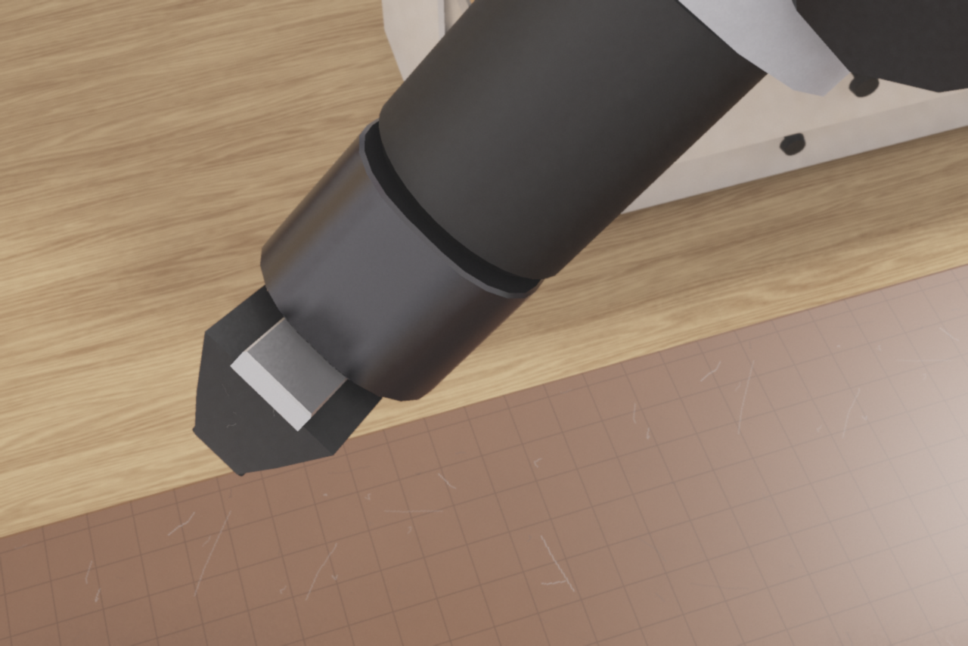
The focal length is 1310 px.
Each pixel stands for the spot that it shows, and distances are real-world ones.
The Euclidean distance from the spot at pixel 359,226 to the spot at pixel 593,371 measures 10.4 inches.
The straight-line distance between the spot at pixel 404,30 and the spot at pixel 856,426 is 40.1 inches.
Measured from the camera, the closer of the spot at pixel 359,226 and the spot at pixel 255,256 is the spot at pixel 359,226.
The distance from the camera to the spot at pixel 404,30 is 56.8 inches.
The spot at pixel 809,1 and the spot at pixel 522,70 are 2.5 inches apart.
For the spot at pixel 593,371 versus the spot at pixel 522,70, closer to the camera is the spot at pixel 522,70.
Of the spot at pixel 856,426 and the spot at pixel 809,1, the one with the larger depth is the spot at pixel 856,426.
